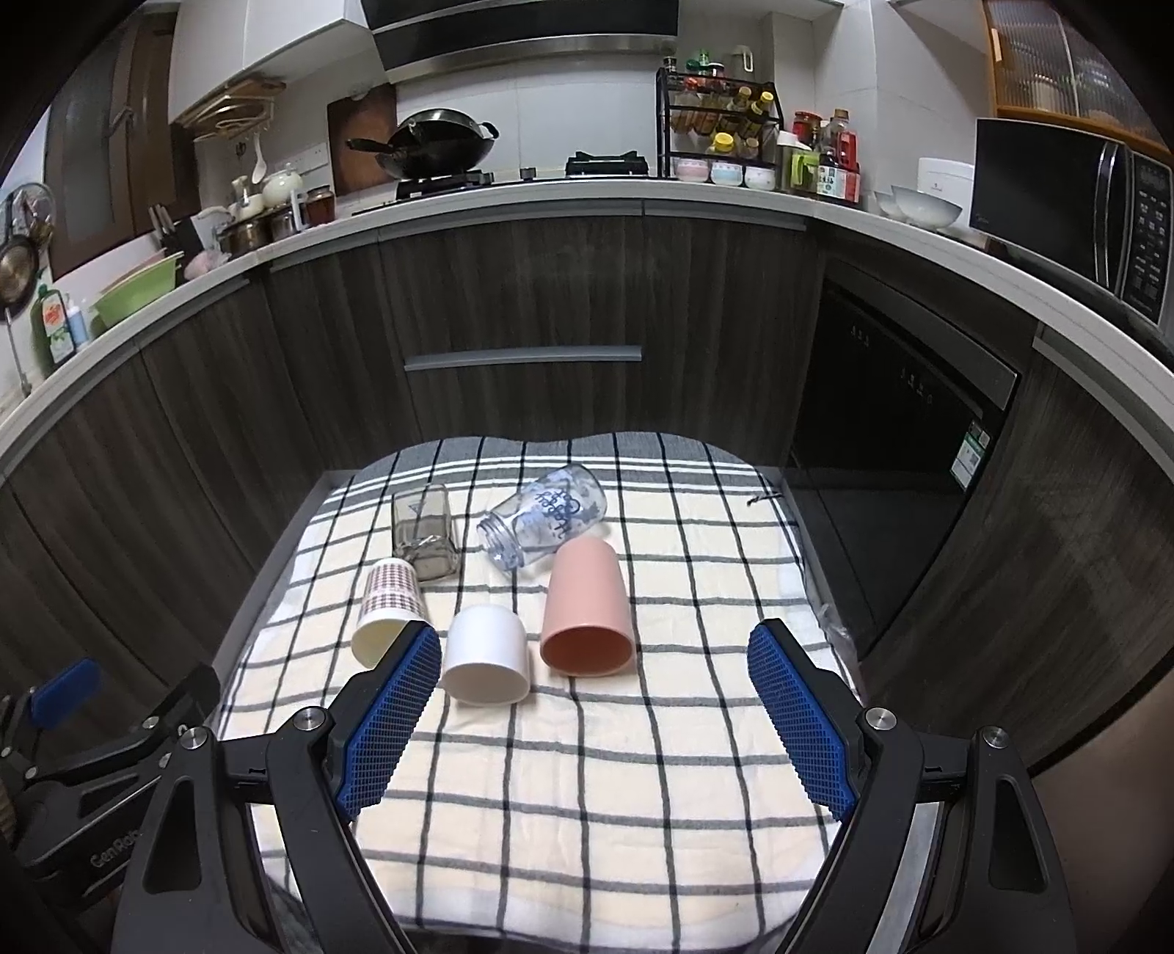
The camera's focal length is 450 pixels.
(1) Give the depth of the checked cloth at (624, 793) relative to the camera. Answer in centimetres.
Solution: ~28.4 centimetres
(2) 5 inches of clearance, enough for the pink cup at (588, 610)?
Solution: Yes
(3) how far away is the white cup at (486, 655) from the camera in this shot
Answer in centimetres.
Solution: ~30.8 centimetres
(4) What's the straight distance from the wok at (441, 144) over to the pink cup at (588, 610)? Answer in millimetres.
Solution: ~1161 millimetres
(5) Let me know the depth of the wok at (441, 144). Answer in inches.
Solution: ~32.2 inches
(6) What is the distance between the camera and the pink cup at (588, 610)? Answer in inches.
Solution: ~13.1 inches
